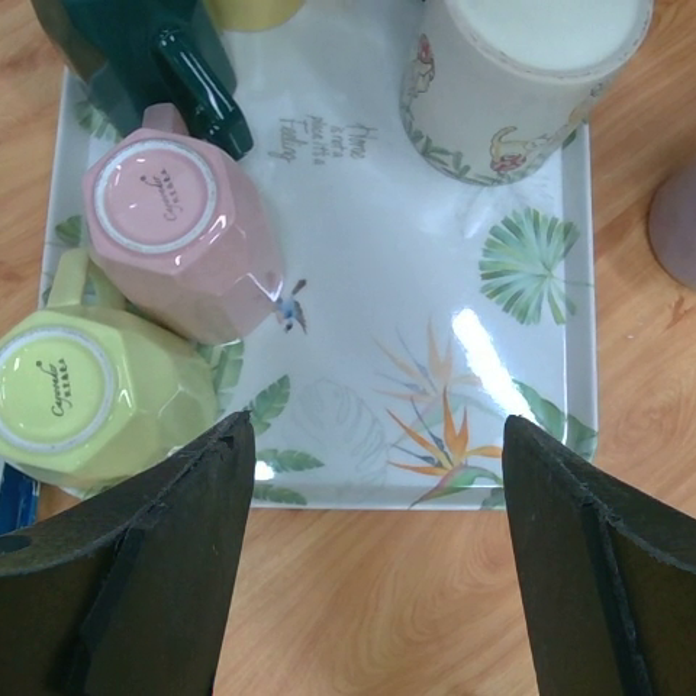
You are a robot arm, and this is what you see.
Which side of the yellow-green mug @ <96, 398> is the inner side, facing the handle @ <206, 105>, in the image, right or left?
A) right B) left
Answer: A
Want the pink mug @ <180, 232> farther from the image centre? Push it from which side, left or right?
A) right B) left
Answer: A
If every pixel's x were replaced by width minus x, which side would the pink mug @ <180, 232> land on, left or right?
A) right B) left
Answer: A
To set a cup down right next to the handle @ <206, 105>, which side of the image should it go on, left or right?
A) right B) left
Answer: B
